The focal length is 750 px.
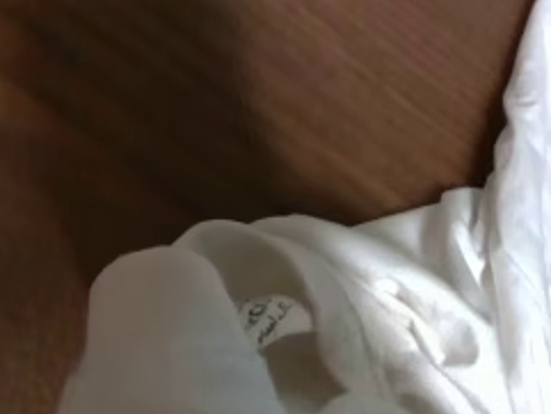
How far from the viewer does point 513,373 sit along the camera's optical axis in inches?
10.77

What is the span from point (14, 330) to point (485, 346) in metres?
0.162

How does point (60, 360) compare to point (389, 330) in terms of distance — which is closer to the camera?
point (60, 360)

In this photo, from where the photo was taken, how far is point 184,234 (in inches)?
9.58

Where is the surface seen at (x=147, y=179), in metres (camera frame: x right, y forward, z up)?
(-0.039, 0.242, 0.008)

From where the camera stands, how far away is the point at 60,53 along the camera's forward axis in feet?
0.782

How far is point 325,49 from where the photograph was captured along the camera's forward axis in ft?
0.938

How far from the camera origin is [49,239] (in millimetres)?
225

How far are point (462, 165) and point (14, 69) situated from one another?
0.566 feet

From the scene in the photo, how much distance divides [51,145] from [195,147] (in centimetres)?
4.5

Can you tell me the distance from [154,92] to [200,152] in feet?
0.077

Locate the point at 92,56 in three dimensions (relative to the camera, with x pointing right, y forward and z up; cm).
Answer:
(-5.5, 24.3, 4.6)

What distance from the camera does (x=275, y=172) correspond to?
265 mm

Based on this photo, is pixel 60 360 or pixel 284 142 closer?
pixel 60 360

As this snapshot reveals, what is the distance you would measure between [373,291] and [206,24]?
4.25 inches

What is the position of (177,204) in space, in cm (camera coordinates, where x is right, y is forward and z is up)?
(-3.0, 24.5, 0.0)

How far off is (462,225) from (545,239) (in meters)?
0.042

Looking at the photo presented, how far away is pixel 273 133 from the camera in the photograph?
0.268 meters

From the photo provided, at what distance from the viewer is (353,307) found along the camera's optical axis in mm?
245

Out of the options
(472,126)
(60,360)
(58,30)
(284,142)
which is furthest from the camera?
(472,126)

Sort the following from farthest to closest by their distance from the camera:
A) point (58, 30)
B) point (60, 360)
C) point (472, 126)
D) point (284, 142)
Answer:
point (472, 126)
point (284, 142)
point (58, 30)
point (60, 360)

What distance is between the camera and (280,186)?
0.265 meters

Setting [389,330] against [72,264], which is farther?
[389,330]
